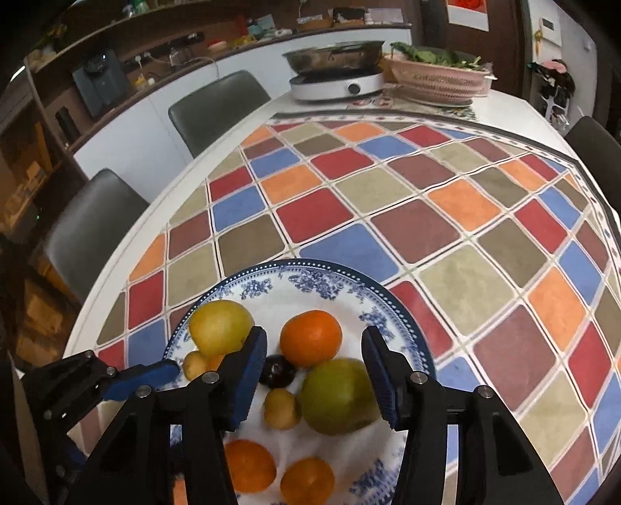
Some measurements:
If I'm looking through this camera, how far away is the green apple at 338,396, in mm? It's 106mm away.
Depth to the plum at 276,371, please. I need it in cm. Approximately 14.3cm.
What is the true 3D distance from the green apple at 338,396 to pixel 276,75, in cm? Straight line: 175.6cm.
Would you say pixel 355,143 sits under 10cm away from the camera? nope
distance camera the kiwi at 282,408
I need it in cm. It's about 12.7cm away.
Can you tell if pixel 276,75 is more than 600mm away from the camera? yep
